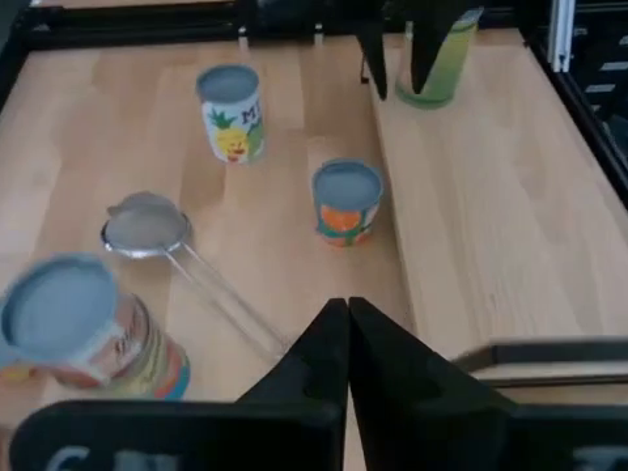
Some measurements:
1. Determine whether the surface at (28,33) or the surface at (343,321) is closer to the camera.
surface at (343,321)
2. What's the range from the camera to the surface at (555,357)? Answer in meters. No need to be exact. Number only.
0.18
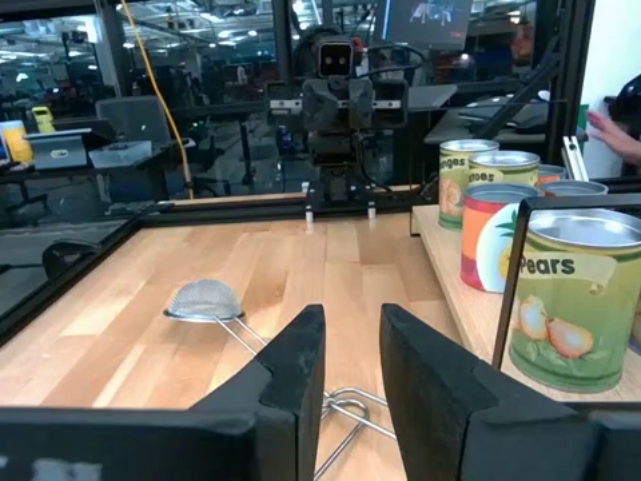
3. Determine whether the surface at (242,385) or the surface at (598,186) is closer to the camera.
surface at (242,385)
4. What's the range from the camera to the surface at (63,249)? Answer in meters. No need to be exact. Number only.
0.62
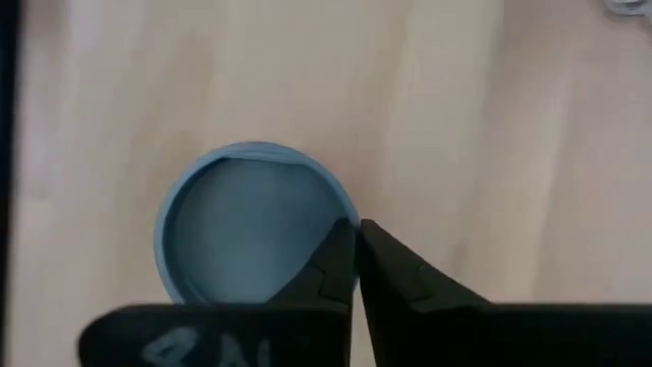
5. Determine whether the surface at (239,159) or the surface at (326,60) is closer to the camera.
surface at (239,159)
6. What's the range from the camera to the surface at (118,118)? Answer in meters. No need to be exact. Number only.
0.15
